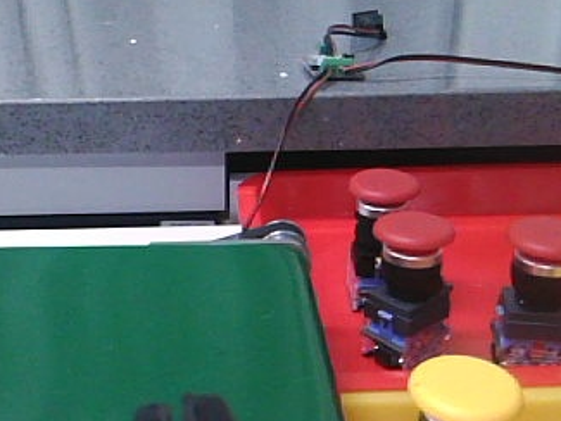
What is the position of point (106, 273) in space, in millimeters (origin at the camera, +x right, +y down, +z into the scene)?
(-81, 29, 390)

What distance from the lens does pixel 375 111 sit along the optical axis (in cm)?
57.2

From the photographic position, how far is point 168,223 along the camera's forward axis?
61.4 centimetres

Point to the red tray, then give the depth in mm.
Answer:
[489, 182], 608 mm

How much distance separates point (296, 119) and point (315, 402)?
28.8cm

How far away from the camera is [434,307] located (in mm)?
432

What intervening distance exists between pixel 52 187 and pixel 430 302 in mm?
290

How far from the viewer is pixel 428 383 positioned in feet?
1.01

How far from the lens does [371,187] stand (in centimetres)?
47.2

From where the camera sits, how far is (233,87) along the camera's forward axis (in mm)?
583

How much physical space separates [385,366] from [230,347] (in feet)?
0.43

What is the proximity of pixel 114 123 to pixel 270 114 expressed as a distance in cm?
10.3

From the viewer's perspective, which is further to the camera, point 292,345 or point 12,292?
point 12,292

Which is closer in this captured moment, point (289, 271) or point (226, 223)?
point (289, 271)

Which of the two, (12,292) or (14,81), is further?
(14,81)

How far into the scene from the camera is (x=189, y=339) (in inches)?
13.56

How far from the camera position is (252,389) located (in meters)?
0.32

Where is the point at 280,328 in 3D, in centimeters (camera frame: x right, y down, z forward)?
(0.0, 4.9, 35.4)
